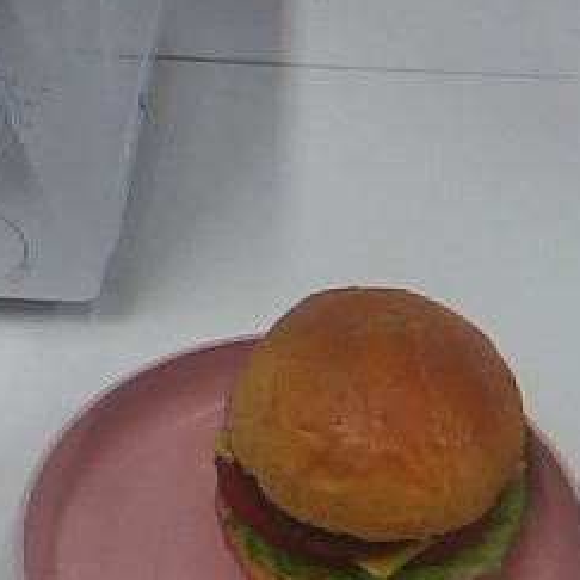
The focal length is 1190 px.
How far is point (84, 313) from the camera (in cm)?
54.4
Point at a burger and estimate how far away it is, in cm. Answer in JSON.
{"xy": [368, 459], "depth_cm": 36.9}
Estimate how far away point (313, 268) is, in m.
0.58
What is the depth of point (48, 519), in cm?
43.7
